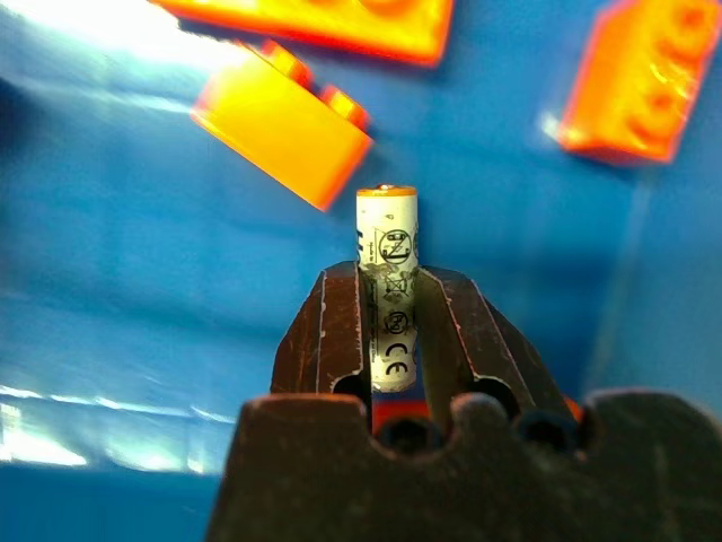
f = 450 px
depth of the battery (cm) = 11.0
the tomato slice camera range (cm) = Tomato slice not visible
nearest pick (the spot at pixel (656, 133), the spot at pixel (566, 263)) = spot at pixel (656, 133)
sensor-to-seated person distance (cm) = No seated person in this image
